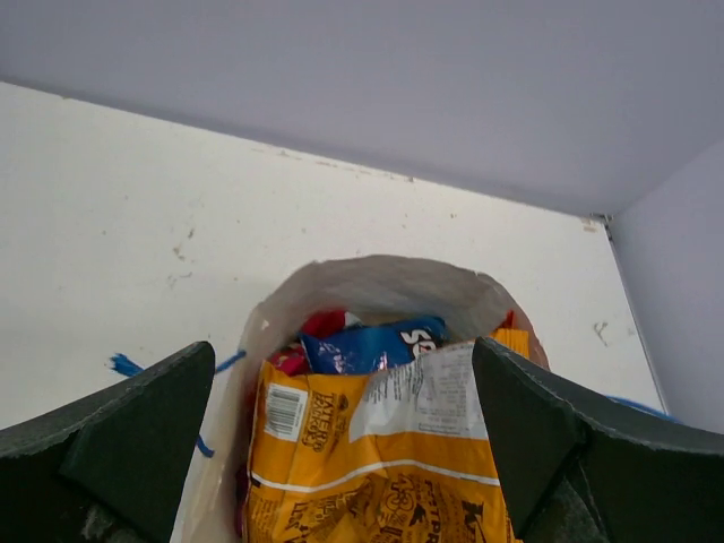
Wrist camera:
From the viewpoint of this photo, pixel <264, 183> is 69.1 cm away.
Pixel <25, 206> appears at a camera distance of 55.5 cm.
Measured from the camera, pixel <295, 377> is 36.9 cm away.
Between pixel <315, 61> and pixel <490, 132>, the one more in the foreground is pixel <315, 61>.
